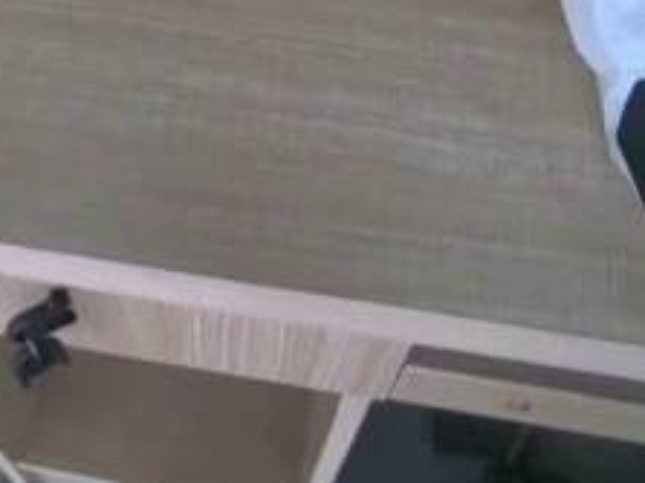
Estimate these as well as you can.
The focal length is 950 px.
Estimate the true distance between the surface at (258,328) and the surface at (522,10). (Unit: centimeters) Answer: My estimate is 18.0 cm.
Find the real distance, not the image one, between the surface at (131,354) and the surface at (212,91). (Unit: centimeters) Answer: Roughly 15.8 cm in a straight line.
Looking at this photo, what's the depth of the surface at (354,30)? (Unit: centimeters) Answer: About 40.7 cm.
